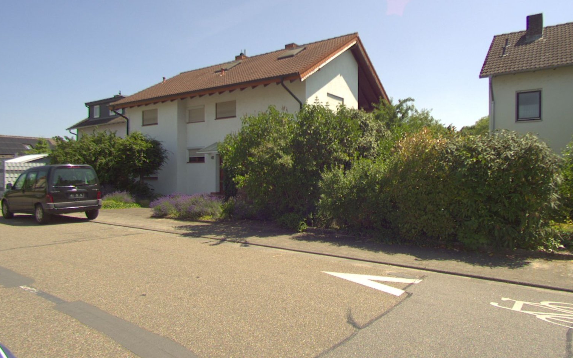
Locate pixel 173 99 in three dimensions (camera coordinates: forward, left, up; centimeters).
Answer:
(1956, 574, 393)

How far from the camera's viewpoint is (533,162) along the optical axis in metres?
6.50

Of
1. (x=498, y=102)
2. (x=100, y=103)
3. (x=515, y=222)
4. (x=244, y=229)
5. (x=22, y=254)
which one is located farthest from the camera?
(x=100, y=103)

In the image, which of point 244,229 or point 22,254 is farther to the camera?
point 244,229

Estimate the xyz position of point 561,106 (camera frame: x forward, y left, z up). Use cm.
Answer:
(1463, -1105, 284)

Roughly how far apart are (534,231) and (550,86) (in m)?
11.4

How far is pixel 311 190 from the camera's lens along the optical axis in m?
9.99

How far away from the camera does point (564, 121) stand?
14591mm

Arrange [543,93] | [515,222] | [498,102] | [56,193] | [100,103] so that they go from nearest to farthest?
[515,222], [56,193], [543,93], [498,102], [100,103]

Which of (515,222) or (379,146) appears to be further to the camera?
(379,146)

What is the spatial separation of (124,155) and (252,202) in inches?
332

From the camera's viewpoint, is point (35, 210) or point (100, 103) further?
point (100, 103)

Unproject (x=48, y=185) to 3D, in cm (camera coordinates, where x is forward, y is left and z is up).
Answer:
(1164, 709, -20)

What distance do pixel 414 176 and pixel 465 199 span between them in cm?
109

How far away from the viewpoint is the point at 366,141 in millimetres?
11965

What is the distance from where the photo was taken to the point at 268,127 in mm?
10718

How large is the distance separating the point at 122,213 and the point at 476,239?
1366cm

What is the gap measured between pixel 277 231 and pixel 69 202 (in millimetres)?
6740

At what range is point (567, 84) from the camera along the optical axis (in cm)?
1448

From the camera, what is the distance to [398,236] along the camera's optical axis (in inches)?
324

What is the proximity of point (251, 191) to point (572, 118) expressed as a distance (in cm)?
1289

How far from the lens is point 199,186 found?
20448 millimetres

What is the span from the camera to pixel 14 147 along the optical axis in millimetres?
56702
